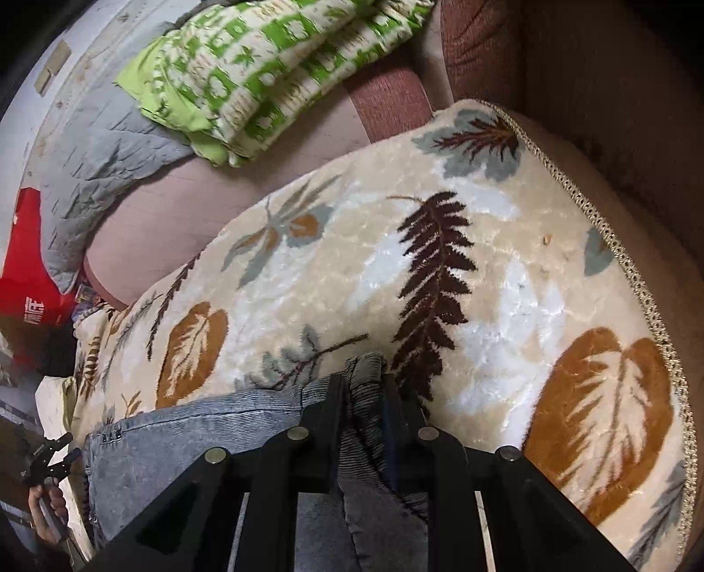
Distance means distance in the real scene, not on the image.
the spot at column 140, row 395 → the spot at column 207, row 421 length:
178 millimeters.
the spot at column 162, row 225 depth (from camera):
324 millimeters.
the spot at column 153, row 207 range from camera:
301 millimeters.
the spot at column 349, row 208 camera range:
235 millimeters.
range to the spot at column 140, row 395:
253 millimeters.
the spot at column 177, row 306 observed depth:
295 millimeters.
the spot at column 427, row 463 distance from lens:
68 millimeters.
